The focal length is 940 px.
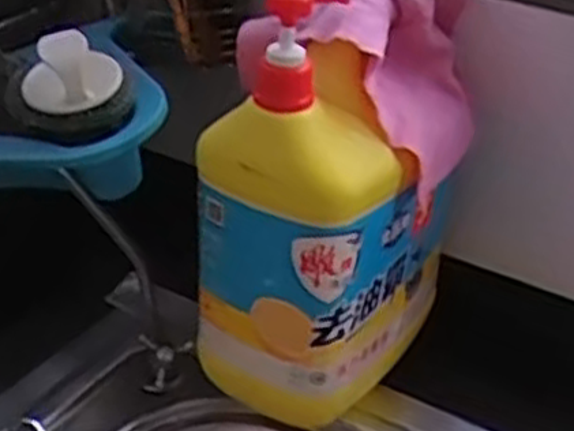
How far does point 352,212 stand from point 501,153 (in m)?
0.245

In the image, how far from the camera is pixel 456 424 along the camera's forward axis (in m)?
0.718

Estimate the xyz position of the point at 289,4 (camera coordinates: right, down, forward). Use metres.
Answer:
(0.002, -0.122, 0.539)

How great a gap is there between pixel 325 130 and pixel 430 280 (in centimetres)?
25.0

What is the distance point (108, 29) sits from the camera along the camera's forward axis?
0.741m

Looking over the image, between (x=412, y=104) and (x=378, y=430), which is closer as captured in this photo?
(x=412, y=104)

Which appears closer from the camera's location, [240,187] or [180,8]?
[240,187]

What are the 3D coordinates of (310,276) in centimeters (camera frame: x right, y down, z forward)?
(1.5, 3.9, 60.8)

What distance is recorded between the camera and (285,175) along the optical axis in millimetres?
574

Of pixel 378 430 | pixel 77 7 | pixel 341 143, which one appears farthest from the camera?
pixel 77 7

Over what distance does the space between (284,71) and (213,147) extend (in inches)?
2.84

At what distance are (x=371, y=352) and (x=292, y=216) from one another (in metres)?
0.148

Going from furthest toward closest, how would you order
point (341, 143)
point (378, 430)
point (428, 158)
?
1. point (378, 430)
2. point (428, 158)
3. point (341, 143)

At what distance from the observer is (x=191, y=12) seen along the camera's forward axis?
2.385ft

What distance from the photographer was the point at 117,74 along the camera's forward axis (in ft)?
2.093

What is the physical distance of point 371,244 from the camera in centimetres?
62.2

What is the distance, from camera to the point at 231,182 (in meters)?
0.603

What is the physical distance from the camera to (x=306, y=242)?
592mm

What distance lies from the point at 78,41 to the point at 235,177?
0.461ft

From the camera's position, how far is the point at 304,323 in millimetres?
630

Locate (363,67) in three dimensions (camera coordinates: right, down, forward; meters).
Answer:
(0.049, -0.094, 0.592)

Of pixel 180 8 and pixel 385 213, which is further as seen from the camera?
pixel 180 8

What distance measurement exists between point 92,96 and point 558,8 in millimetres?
324
